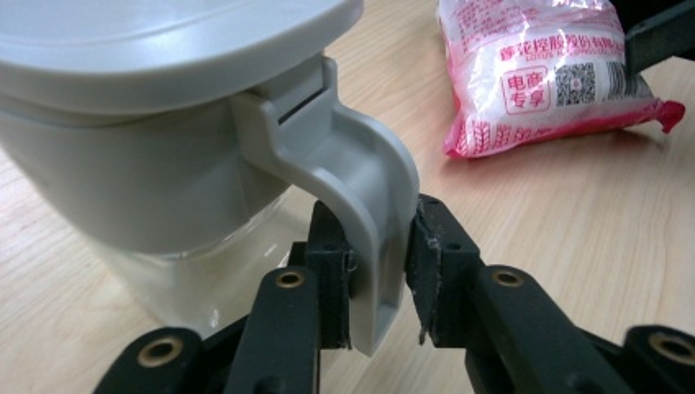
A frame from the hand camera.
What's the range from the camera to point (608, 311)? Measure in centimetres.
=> Maybe 14.9 centimetres.
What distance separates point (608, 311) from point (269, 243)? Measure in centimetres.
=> ~14.8 centimetres
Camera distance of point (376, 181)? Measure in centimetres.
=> 8.1 centimetres, roughly.
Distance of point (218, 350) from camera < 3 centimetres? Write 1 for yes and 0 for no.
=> 0
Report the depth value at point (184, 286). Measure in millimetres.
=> It's roughly 137 millimetres from the lens.
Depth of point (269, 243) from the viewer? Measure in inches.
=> About 6.3 inches from the camera.
